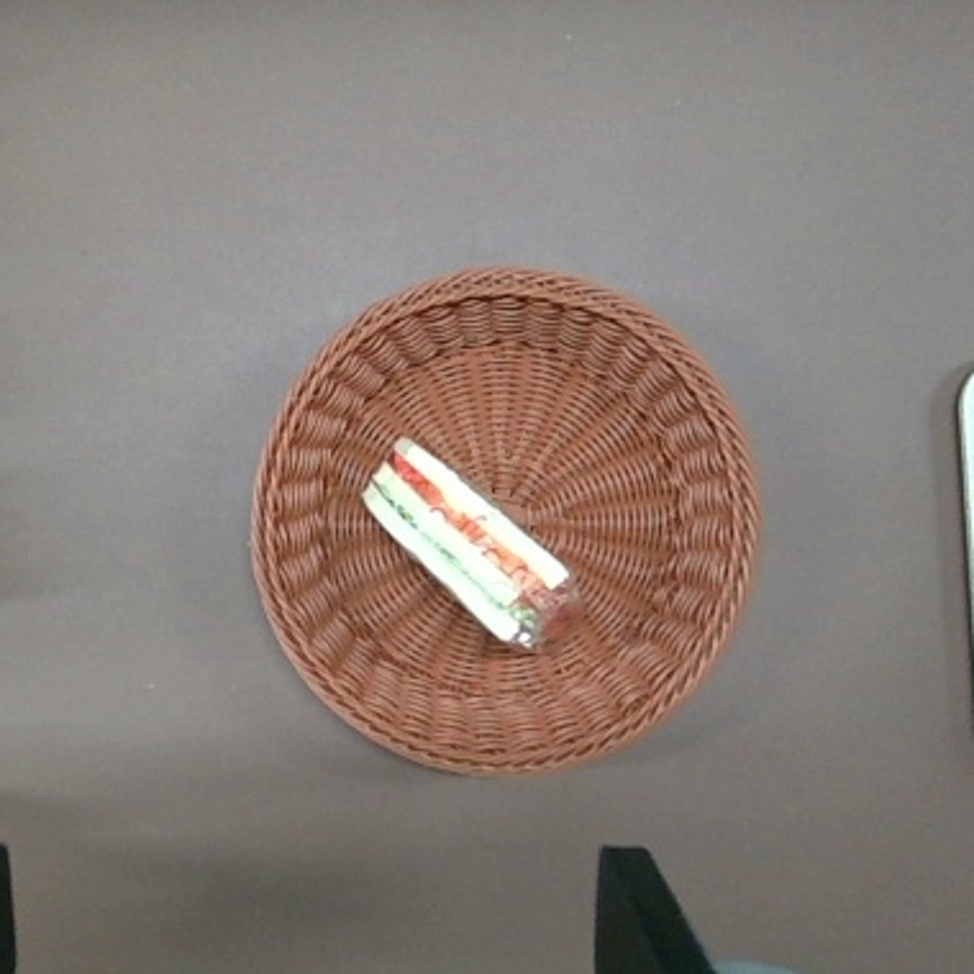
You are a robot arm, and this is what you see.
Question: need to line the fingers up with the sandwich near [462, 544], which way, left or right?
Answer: right

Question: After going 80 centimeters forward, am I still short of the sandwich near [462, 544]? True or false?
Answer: False

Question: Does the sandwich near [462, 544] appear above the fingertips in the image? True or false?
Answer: True

